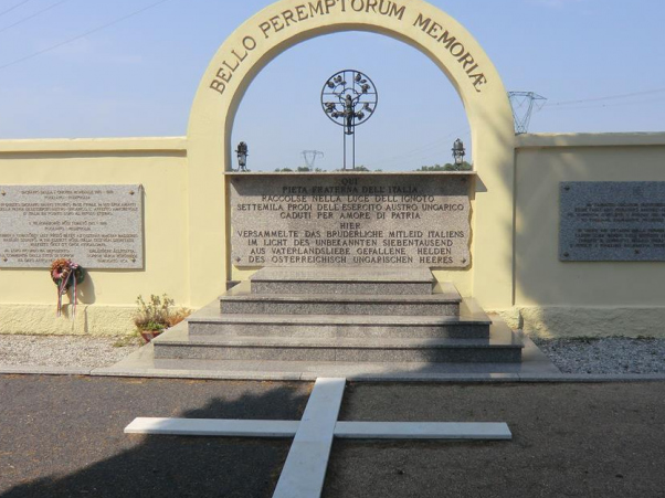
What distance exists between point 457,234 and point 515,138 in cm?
135

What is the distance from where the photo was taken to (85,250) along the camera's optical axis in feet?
30.3

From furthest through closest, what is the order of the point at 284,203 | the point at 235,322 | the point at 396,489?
1. the point at 284,203
2. the point at 235,322
3. the point at 396,489

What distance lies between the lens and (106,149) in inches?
355

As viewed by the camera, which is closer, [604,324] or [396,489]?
[396,489]

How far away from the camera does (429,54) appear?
8.78 meters

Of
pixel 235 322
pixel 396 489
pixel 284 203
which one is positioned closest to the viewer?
pixel 396 489

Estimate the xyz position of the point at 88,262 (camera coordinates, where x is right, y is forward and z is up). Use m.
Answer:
(-3.10, 9.24, -0.16)

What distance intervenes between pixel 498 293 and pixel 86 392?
189 inches

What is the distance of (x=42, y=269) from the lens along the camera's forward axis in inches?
367

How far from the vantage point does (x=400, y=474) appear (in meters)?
4.50

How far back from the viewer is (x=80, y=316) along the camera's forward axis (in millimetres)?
9285

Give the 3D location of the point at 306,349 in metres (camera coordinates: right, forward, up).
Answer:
(-0.26, 7.27, -1.00)

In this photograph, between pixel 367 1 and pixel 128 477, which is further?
pixel 367 1

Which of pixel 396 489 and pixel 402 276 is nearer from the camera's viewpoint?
pixel 396 489

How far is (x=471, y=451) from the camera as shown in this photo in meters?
4.89

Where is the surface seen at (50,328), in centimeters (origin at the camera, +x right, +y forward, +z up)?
(-361, 932, -101)

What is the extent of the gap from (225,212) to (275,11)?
8.43 feet

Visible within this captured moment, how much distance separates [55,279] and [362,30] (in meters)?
4.96

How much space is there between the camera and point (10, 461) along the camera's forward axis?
15.6 feet

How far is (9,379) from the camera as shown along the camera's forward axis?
270 inches

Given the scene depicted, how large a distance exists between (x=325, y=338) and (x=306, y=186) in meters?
2.34

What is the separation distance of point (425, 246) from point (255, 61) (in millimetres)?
3119
